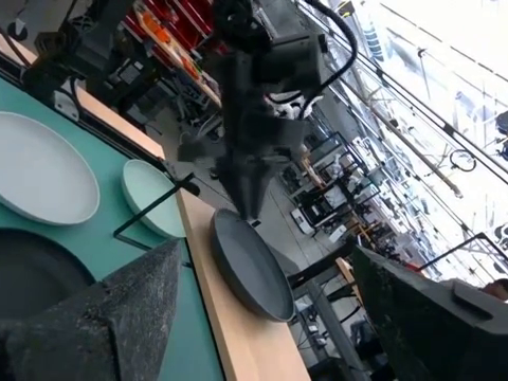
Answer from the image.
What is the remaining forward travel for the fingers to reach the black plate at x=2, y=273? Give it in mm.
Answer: 216 millimeters
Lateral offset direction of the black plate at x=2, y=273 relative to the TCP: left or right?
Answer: left
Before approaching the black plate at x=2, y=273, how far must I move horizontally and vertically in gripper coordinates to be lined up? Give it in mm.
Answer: left: 256 millimeters; down: 156 millimeters
